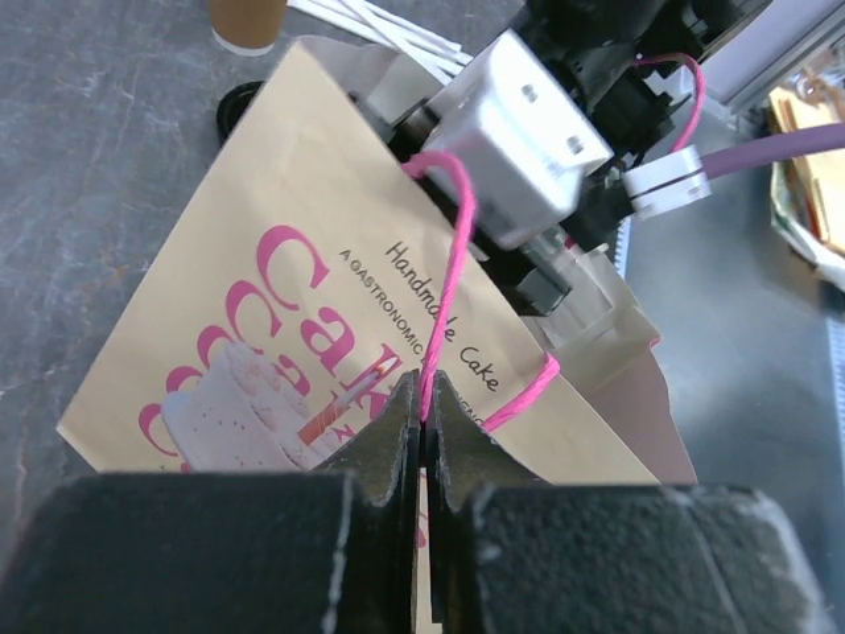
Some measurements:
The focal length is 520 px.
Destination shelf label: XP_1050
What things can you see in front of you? Paper bag, pink cord handle, brown cup, white sticks, robotic device, gripper jaws
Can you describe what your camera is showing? My dark gripper is holding the pink cord handle of a beige paper bag printed with a cake, with another robotic device behind it and a brown cup on a grey surface.
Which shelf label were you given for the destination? The destination shelf label is XP_1050.
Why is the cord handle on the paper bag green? The cord handle isn't green; it's pink.
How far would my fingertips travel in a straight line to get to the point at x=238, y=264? 85mm
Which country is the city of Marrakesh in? Morocco
